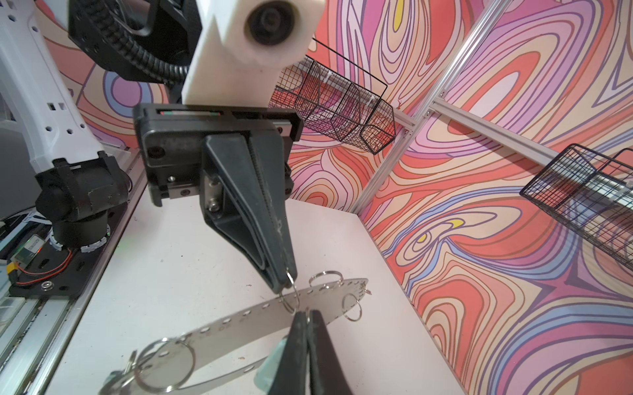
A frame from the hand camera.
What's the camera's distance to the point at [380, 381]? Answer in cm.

About 42.0 cm

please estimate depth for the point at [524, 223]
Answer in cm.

About 49.8 cm

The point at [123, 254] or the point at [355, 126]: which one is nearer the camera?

The point at [123, 254]

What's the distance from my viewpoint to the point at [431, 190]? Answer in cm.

About 70.0 cm

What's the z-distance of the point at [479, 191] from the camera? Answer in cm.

About 58.5 cm

